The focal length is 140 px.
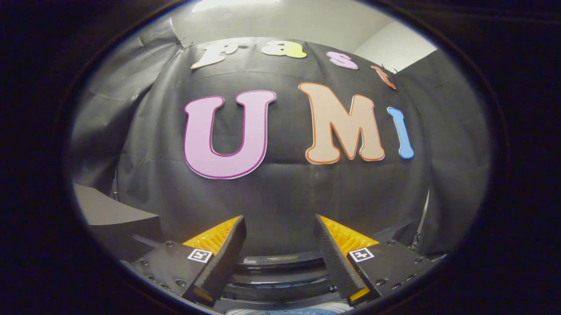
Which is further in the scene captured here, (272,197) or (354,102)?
(354,102)

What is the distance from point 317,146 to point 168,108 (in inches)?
20.94

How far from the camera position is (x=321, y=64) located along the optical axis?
18.56 inches

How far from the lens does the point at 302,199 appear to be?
1.136ft

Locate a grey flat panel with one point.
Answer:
[104,209]

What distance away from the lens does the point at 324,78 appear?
1.464 feet

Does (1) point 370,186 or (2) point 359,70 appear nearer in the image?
(1) point 370,186

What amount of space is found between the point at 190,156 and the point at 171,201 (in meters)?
0.16

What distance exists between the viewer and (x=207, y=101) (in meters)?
0.37

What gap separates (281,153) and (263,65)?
16.69 inches

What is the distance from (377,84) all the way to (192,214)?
980 mm

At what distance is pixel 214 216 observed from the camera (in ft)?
1.03

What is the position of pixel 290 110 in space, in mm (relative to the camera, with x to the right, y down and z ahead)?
(22, -175, 391)

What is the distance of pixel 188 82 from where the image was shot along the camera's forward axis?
1.246ft

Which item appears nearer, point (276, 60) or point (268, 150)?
point (268, 150)

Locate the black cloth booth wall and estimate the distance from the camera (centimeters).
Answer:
(280,192), 34.4 centimeters

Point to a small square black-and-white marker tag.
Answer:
[200, 255]

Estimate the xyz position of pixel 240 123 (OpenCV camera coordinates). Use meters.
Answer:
(-0.115, -0.126, 0.369)

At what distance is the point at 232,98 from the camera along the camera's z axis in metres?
0.38

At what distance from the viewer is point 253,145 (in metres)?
0.36
